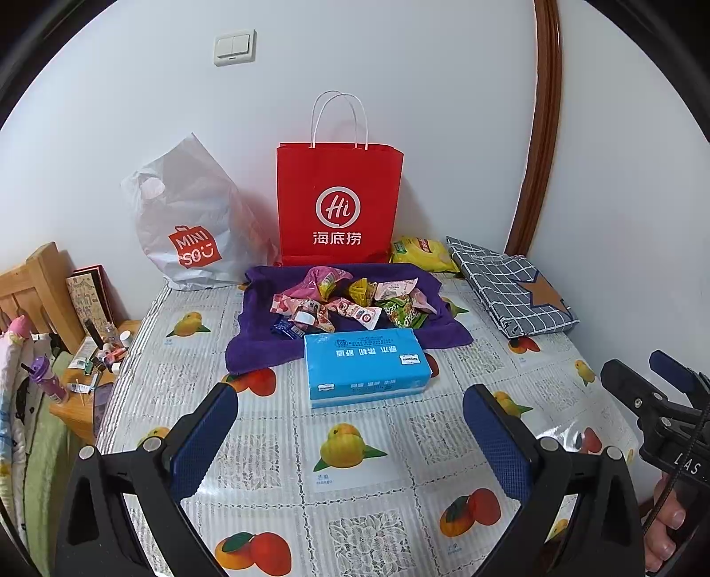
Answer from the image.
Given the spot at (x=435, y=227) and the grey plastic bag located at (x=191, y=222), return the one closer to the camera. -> the grey plastic bag located at (x=191, y=222)
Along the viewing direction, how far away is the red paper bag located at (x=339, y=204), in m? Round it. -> 0.48 m
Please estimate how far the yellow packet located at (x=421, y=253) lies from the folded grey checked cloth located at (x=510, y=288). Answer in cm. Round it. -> 23 cm
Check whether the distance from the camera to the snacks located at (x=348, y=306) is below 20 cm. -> no
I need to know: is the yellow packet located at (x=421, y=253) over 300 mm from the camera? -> yes
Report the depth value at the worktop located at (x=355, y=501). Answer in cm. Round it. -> 24 cm
